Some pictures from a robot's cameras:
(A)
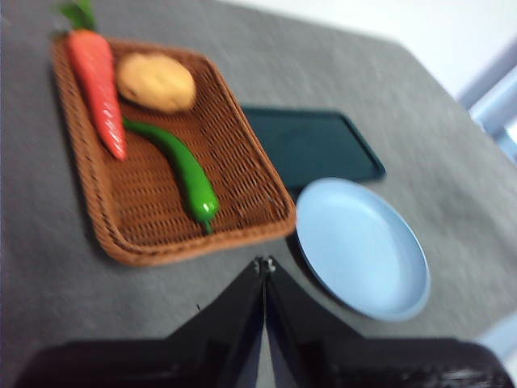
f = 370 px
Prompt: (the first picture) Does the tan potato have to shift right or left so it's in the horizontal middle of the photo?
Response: right

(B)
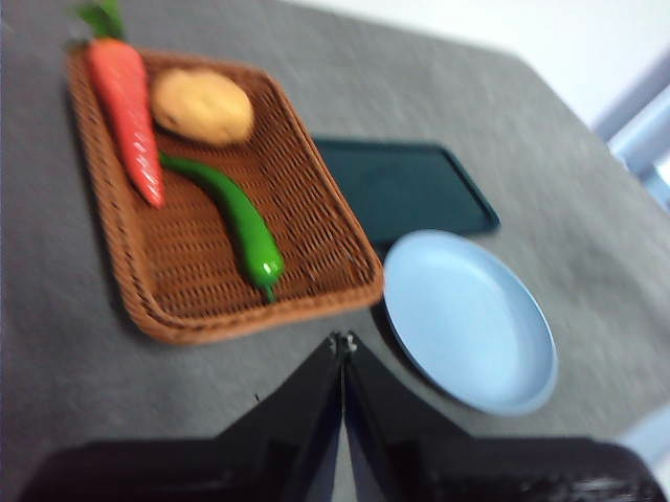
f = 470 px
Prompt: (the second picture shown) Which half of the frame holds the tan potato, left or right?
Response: left

